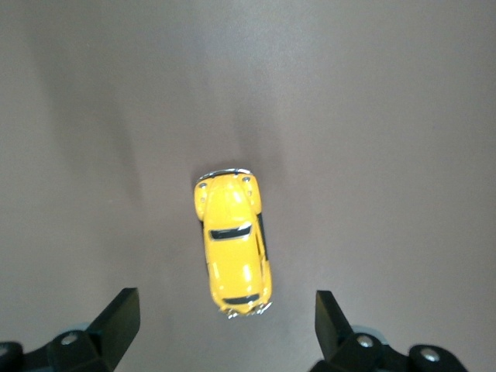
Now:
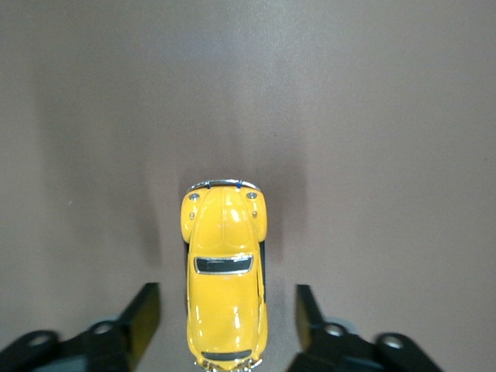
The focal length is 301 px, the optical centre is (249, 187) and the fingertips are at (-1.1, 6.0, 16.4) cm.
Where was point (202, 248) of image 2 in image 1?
[213, 223]
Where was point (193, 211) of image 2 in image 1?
[203, 196]
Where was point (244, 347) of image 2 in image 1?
[253, 292]
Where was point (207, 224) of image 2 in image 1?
[215, 205]
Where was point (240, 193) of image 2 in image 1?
[237, 178]
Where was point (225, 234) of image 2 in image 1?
[229, 211]
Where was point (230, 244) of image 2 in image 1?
[234, 218]
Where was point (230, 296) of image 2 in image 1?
[238, 255]
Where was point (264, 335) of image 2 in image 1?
[269, 284]
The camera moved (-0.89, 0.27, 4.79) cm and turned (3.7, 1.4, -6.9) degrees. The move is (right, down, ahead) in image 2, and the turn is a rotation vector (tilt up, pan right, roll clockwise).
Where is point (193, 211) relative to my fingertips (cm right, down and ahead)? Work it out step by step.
In image 1: (203, 196)
Lens distortion: small
Corrected for the turn = (203, 196) rotated by (-3.7, -1.4, 6.9) degrees = (193, 209)
Parallax in y = 209 - 211 = -2 px, too small to triangulate
Depth ≈ 15.9 cm
Right of the camera = (x - centre x) * depth / focal length = (193 - 249) * 15.9 / 301 = -3.0 cm
Down from the camera = (y - centre y) * depth / focal length = (211 - 187) * 15.9 / 301 = 1.3 cm
From the fingertips = (right, down, depth) - fingertips = (-3.0, 1.3, 15.9) - (-1.1, 6.0, 16.4) = (-1.9, -4.7, -0.5) cm
Is that point where the fingertips would close? no
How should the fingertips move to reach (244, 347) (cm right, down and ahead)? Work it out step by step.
In image 1: (253, 292)
Lens distortion: small
Corrected for the turn = (253, 292) rotated by (-3.7, -1.4, 6.9) degrees = (232, 314)
Parallax in y = 314 - 347 = -33 px
Pixels from centre = 314 - 187 = 127 px
Depth = (focal length * move down - pixels from centre * move ahead) / parallax = (301 * 0.27 - 127 * 4.79) / (-33) = (81.27 - 608.33) / (-33) = -527.06 / (-33) = 16.0 cm
Right of the camera = (x - centre x) * depth / focal length = (244 - 249) * 16.0 / 301 = -0.3 cm
Down from the camera = (y - centre y) * depth / focal length = (347 - 187) * 16.0 / 301 = 8.5 cm
From the fingertips = (right, down, depth) - fingertips = (-0.3, 8.5, 16.0) - (-1.1, 6.0, 16.4) = (0.8, 2.5, -0.4) cm
Is that point where the fingertips would close? no
